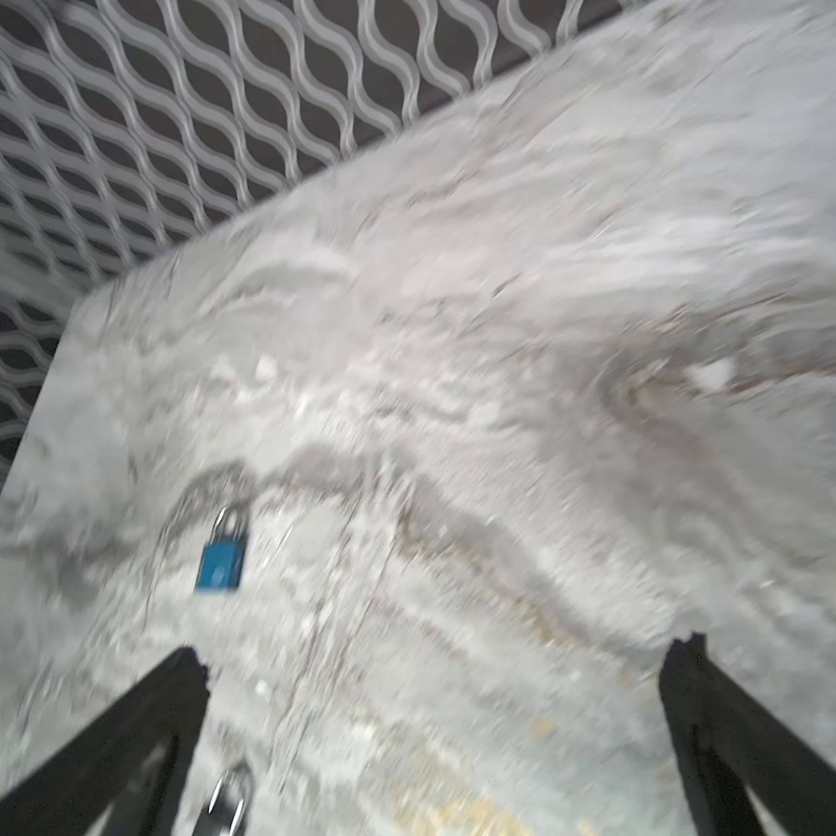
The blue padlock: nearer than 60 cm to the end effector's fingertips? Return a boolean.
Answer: True
